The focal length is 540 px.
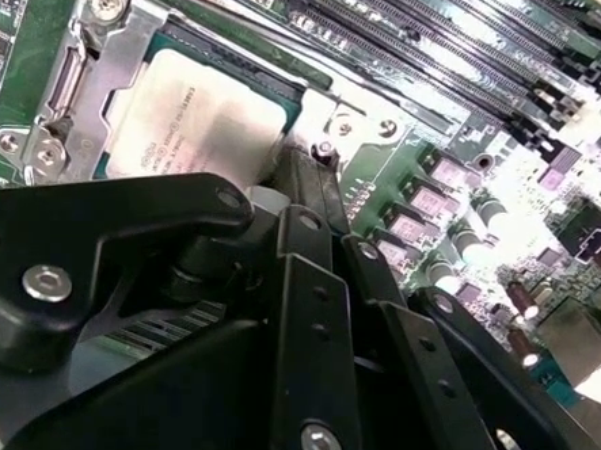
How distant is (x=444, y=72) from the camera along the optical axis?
0.485 ft

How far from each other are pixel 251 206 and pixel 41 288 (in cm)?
5.6

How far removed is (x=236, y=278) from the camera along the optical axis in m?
0.115

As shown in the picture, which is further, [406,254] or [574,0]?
[406,254]

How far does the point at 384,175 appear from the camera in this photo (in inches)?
6.48

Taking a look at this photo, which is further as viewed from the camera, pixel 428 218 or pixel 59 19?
pixel 428 218

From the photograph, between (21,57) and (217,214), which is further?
(21,57)

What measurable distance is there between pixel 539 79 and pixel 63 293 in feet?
0.436

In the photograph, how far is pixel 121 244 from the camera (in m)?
0.089

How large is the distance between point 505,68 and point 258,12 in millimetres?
68

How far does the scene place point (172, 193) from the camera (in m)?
0.106

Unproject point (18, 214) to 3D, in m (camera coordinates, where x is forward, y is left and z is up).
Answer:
(0.079, 0.043, 0.002)

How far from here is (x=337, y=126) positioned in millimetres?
150

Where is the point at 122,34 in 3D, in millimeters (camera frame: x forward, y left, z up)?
(132, 45, 48)

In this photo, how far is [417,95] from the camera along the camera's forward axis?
15.1 cm

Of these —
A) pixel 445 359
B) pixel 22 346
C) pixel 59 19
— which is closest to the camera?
pixel 22 346

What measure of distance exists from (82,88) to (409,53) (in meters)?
0.088

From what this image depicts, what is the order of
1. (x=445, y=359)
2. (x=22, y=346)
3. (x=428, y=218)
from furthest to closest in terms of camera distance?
1. (x=428, y=218)
2. (x=445, y=359)
3. (x=22, y=346)

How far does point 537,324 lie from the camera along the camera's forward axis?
0.198m

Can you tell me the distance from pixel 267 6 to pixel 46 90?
63 mm

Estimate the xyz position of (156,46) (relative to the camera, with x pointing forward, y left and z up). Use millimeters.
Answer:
(134, 37, 46)

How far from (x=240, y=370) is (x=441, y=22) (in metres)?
0.106

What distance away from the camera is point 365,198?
168 mm
